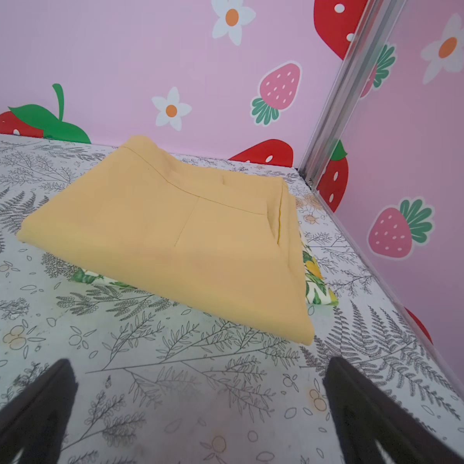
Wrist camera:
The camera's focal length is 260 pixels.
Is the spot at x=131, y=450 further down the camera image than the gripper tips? Yes.
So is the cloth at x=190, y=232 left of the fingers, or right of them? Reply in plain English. Left for the cloth at x=190, y=232.
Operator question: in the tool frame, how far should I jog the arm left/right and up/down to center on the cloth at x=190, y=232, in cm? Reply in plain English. It's 1.0 cm to the left and 2.3 cm down in the gripper's frame.
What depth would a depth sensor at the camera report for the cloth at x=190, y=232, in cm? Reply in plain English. About 23.9 cm.
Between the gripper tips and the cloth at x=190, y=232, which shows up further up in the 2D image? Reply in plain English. The cloth at x=190, y=232 is further up in the 2D image.
